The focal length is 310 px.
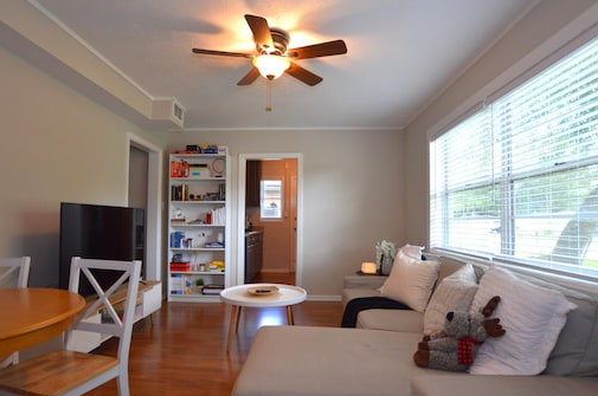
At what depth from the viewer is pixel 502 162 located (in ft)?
7.83

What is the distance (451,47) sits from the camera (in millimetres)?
2584

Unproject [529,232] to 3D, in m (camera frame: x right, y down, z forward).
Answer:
(1.48, 0.23, 2.08)

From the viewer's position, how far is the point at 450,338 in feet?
4.92

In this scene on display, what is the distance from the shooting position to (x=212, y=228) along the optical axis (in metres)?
4.60

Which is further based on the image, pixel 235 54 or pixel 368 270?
pixel 368 270

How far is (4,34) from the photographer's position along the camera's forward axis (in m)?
1.92

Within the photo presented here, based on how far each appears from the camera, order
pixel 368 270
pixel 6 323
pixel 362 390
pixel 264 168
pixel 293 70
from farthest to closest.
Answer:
pixel 264 168
pixel 368 270
pixel 293 70
pixel 362 390
pixel 6 323

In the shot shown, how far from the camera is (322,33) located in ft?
7.83

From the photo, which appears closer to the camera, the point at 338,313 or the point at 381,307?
the point at 381,307

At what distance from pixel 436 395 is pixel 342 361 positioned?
20.7 inches

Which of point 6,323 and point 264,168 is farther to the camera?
point 264,168

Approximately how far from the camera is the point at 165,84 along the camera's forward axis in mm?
3212

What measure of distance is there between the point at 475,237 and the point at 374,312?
3.72 ft

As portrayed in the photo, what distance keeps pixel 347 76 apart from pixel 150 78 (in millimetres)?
1899

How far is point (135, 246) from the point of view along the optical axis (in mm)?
3021

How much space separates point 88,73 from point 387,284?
3087mm

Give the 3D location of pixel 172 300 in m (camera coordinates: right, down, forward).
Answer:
(-1.81, 1.47, 4.32)

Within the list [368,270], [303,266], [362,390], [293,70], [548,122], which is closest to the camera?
[362,390]

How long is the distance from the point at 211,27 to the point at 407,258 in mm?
2448

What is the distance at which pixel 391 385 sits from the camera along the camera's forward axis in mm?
1332

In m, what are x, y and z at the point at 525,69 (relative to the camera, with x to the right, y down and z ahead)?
(1.44, -0.82, 2.13)

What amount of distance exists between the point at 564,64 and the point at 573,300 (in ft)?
4.26
